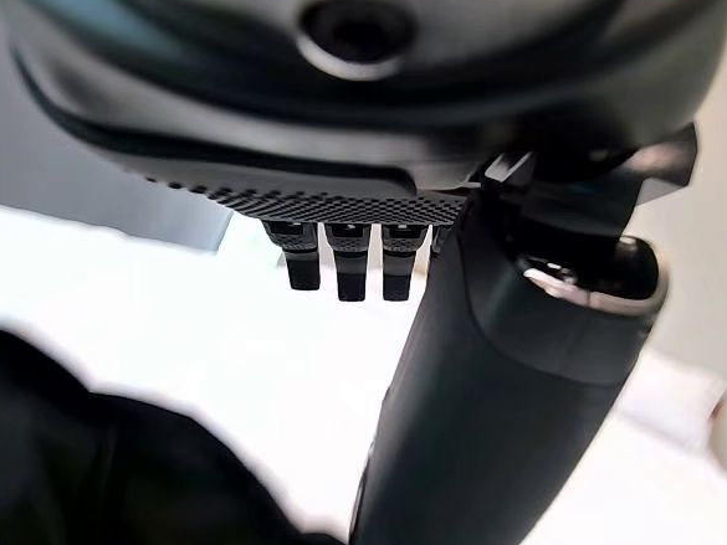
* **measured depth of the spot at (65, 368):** 15.5 cm
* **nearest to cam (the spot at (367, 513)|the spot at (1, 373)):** the spot at (367, 513)
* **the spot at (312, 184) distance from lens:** 6.6 cm
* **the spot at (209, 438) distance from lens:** 16.5 cm
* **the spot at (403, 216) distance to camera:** 8.5 cm
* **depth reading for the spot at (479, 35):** 4.2 cm
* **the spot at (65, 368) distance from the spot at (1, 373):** 2.3 cm
